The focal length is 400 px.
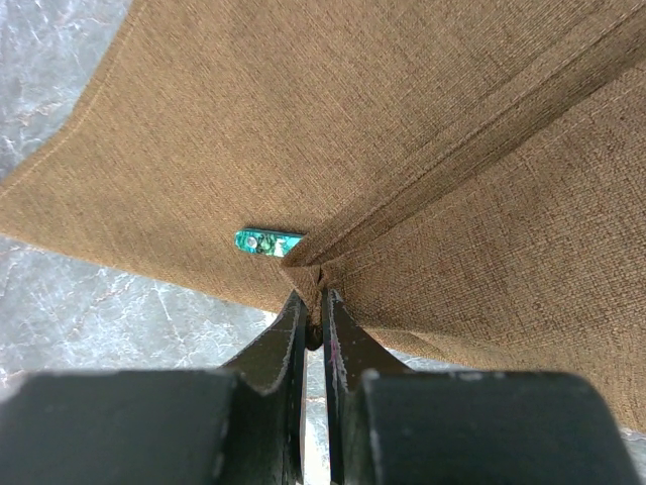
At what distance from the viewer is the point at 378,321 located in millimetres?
169

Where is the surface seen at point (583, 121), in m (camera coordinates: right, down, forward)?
(0.094, -0.044, 0.140)

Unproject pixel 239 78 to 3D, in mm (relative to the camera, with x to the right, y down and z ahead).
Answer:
(-40, -82, 195)

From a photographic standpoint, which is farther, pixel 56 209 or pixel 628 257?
pixel 56 209

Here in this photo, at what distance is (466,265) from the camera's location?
15.8 centimetres

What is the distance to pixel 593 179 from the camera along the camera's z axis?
140mm

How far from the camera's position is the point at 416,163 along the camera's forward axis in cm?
16.5

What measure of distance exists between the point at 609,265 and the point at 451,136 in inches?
2.90

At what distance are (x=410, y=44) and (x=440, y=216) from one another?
71 millimetres

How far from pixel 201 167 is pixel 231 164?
0.021 metres

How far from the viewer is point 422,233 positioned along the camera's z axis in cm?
16.5

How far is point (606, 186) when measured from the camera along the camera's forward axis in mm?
138

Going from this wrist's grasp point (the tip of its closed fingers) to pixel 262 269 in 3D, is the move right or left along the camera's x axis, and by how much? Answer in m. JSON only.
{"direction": "left", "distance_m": 0.030}

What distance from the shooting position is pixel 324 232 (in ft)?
0.578

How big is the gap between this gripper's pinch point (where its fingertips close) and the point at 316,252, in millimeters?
33

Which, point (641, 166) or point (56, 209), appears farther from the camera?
point (56, 209)

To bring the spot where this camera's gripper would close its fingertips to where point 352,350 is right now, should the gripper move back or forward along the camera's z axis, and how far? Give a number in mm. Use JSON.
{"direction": "back", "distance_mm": 60}

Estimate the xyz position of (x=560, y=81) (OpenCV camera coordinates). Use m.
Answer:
(0.087, -0.059, 0.141)

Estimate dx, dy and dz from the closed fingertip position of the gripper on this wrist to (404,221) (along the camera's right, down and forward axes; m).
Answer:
(0.037, -0.030, 0.020)

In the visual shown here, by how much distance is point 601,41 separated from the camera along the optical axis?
0.135 meters

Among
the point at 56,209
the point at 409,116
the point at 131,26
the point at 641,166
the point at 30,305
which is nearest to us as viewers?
the point at 641,166

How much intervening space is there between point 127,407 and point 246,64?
0.189 m

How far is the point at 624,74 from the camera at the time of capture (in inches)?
5.29

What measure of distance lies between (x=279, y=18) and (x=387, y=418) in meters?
0.189

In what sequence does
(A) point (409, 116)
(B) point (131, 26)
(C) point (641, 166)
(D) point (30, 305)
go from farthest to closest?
(D) point (30, 305), (B) point (131, 26), (A) point (409, 116), (C) point (641, 166)

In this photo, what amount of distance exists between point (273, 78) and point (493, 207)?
116 mm

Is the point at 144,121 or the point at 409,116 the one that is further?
the point at 144,121
